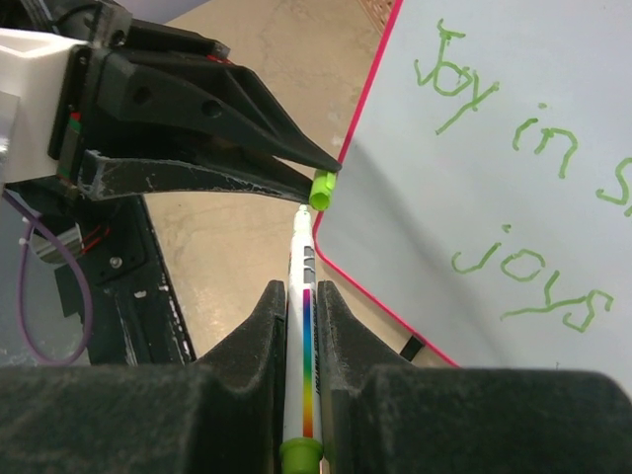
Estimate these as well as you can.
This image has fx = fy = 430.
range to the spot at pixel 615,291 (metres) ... 0.272
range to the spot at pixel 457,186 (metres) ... 0.315
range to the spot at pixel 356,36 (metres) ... 0.563
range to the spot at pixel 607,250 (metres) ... 0.267
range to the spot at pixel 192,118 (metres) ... 0.187
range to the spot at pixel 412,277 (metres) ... 0.374
